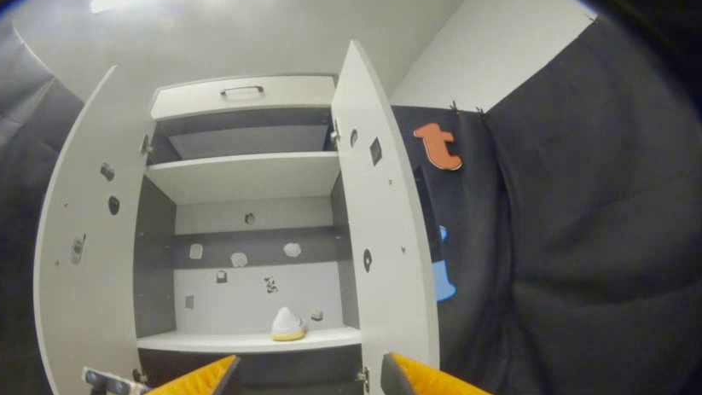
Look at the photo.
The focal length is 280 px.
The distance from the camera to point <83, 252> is 25 cm.
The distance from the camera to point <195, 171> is 61 cm.
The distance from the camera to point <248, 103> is 66 cm.
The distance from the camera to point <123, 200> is 40 cm.
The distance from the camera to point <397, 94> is 232 cm.
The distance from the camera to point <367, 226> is 46 cm.
